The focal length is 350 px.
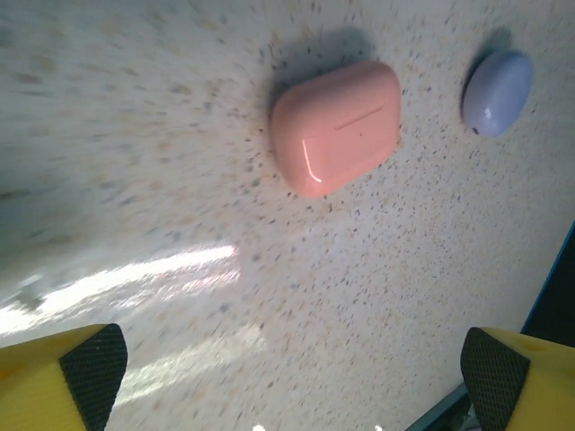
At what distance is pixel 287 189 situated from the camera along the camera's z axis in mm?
152

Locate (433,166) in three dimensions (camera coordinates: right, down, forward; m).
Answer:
(0.091, -0.030, 0.217)

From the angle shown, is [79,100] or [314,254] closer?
[79,100]

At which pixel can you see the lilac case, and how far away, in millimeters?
(497, 90), 191 millimeters

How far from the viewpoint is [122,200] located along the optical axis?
0.111 meters

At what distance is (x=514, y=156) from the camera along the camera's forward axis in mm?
287

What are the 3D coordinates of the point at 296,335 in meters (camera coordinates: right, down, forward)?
(0.005, 0.068, 0.198)

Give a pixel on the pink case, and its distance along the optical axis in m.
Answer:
[337, 127], 0.125 m

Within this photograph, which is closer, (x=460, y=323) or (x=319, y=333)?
(x=319, y=333)

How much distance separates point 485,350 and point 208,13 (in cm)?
11.9

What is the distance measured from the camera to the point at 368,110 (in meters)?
0.131

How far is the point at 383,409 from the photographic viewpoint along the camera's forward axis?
0.329 m

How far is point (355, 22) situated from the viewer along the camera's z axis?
139 millimetres

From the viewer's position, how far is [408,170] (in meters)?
0.201

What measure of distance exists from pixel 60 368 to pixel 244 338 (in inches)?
4.33

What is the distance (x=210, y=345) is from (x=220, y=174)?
0.266 feet

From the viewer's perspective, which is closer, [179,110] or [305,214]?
[179,110]

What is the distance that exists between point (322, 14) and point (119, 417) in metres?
0.179

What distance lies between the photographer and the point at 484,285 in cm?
37.2
